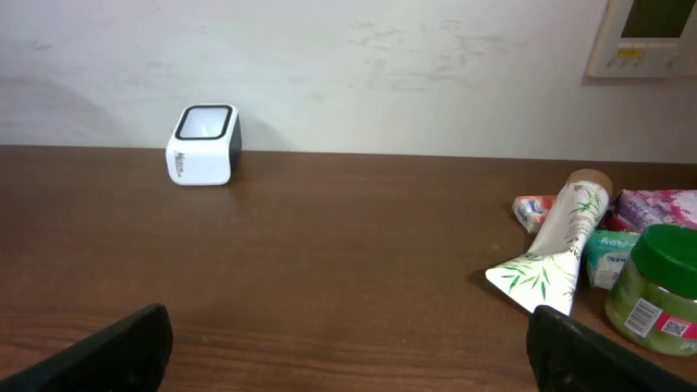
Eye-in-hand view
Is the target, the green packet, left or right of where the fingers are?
right
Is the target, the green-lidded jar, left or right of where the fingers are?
right
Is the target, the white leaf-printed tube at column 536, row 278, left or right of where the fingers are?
right
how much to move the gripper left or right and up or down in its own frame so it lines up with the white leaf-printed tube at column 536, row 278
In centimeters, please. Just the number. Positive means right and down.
[17, 13]
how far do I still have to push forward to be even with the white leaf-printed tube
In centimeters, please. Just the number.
19
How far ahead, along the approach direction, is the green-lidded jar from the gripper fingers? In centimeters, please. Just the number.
14
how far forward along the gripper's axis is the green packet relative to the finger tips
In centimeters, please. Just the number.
23
